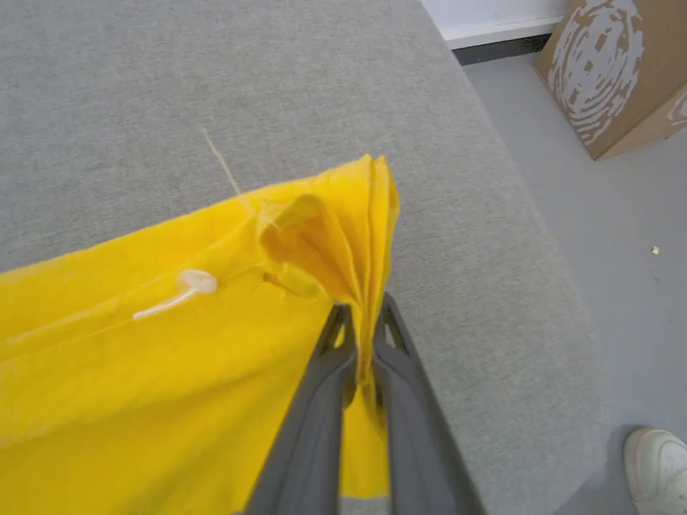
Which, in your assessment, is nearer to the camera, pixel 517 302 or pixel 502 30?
pixel 517 302

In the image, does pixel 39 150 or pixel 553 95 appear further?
pixel 553 95

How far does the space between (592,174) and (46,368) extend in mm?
742

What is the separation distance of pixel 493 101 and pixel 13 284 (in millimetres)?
708

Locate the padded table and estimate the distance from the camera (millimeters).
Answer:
(124, 86), 189 millimeters

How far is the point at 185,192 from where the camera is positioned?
0.170 m

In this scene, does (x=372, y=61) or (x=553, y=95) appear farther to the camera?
(x=553, y=95)

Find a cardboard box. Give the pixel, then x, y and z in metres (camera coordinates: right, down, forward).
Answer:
(660, 64), at (0.444, -0.272, 0.450)

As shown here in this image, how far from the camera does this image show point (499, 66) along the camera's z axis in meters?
0.667

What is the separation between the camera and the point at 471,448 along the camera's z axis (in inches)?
5.93

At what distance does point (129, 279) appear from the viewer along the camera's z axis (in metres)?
0.150

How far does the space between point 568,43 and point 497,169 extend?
580 mm

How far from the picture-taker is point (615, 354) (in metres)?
0.494

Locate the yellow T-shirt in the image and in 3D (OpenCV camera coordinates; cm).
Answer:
(88,357), at (-9.9, 3.9, 14.0)

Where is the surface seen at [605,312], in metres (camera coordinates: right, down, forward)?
(0.403, 0.085, 0.515)

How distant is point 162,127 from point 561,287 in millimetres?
223

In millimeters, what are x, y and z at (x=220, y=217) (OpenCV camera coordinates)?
(-55, -18, 162)

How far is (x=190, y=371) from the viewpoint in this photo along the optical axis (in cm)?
14.0

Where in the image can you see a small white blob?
(184,285)

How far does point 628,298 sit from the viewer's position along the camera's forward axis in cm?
52.2

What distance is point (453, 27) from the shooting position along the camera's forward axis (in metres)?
0.597
